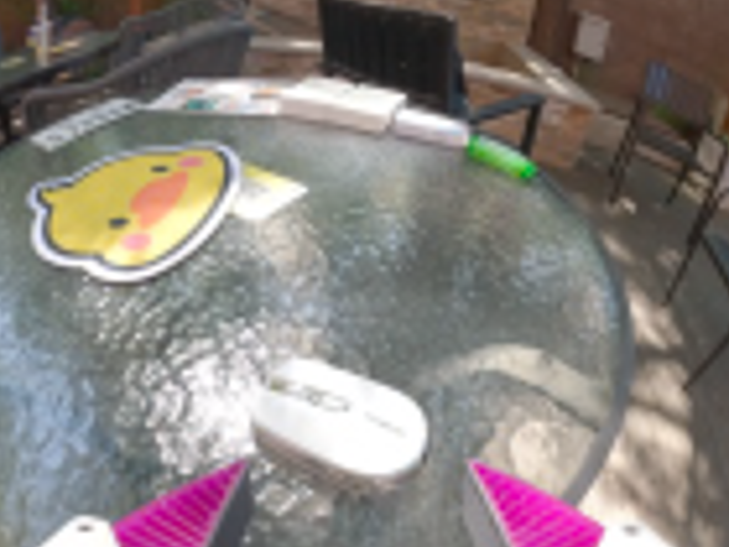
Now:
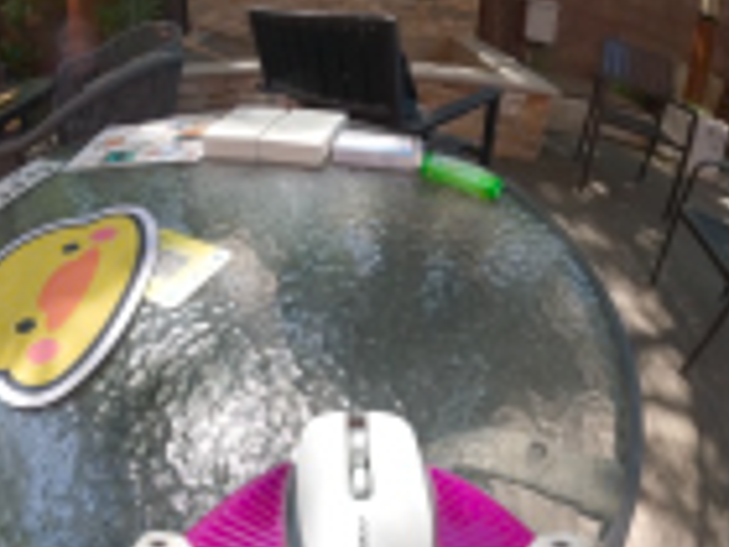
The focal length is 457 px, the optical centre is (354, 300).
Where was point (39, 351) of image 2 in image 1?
[132, 241]
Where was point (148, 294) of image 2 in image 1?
[234, 209]
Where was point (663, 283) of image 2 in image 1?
[678, 302]
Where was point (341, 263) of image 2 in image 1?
[393, 215]
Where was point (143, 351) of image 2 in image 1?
[230, 249]
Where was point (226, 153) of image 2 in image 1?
[299, 113]
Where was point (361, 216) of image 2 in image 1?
[413, 181]
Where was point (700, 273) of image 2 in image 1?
[715, 299]
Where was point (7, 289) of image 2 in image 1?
[97, 194]
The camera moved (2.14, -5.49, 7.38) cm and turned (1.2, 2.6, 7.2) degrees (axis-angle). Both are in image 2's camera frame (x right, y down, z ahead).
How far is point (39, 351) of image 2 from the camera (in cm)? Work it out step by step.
Match in image 1: (132, 241)
Lens distortion: too large to triangulate
Depth by eye ≈ 27.3 cm
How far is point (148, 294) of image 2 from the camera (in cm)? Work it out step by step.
Match in image 1: (234, 209)
Lens distortion: too large to triangulate
Depth by eye ≈ 32.8 cm
